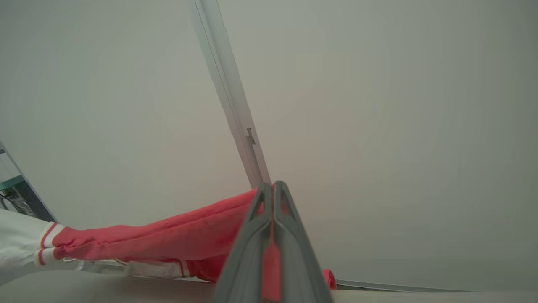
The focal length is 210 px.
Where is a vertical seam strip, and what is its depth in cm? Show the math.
Pixel: (227, 84)
Edge pixels: (218, 95), (243, 87)
Size in pixels = √((243 − 218)² + (95 − 87)²) = 26 px
Real size ≈ 5.7 cm
Distance from the camera = focal length × real size / size in pixels = 210 × 5.7 / 26 = 46.0 cm
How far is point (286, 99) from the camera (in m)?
0.382
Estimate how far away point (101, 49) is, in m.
0.472
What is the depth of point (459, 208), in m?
0.347
